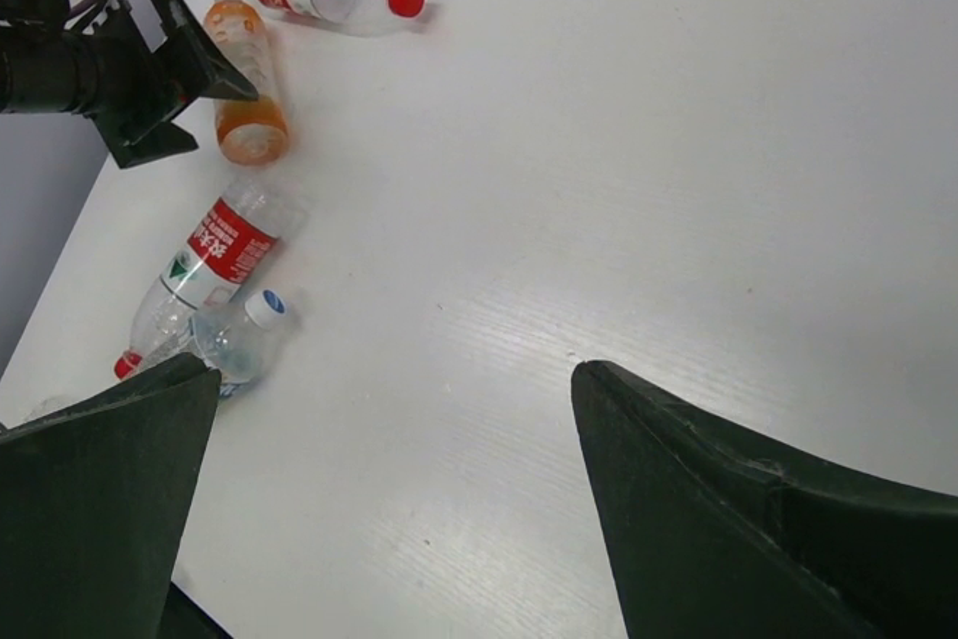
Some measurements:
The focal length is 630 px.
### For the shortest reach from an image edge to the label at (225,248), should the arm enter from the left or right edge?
left

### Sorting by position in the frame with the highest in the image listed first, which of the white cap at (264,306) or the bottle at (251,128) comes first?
the bottle

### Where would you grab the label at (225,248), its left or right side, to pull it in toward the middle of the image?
right

